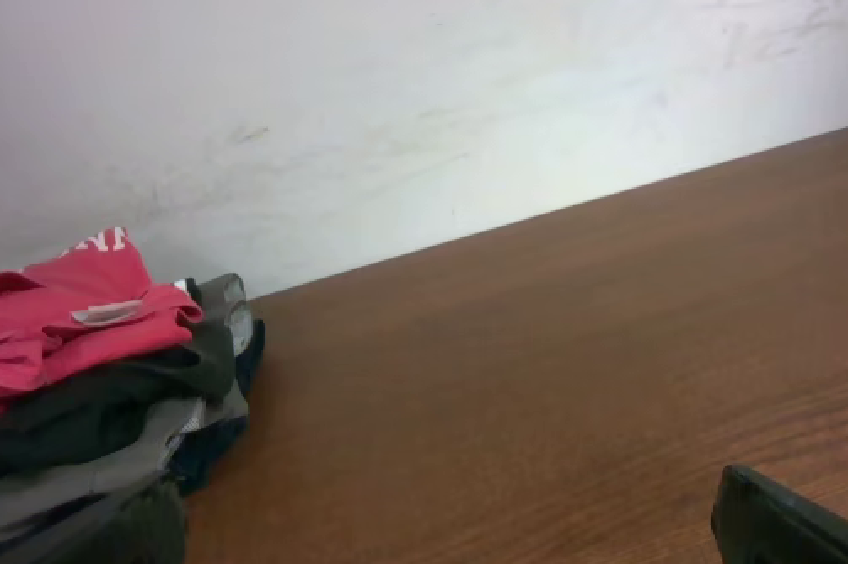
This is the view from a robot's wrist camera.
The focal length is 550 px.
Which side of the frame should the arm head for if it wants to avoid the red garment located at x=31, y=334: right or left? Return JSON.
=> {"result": "right"}
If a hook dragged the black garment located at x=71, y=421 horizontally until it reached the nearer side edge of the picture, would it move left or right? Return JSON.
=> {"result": "left"}
